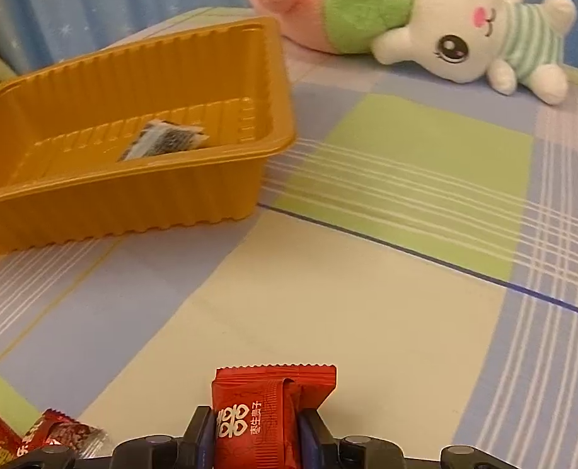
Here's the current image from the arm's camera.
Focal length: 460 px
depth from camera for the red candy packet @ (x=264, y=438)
approx. 123 mm
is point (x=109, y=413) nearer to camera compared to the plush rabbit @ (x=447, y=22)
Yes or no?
yes
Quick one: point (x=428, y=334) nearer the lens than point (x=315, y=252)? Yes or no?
yes
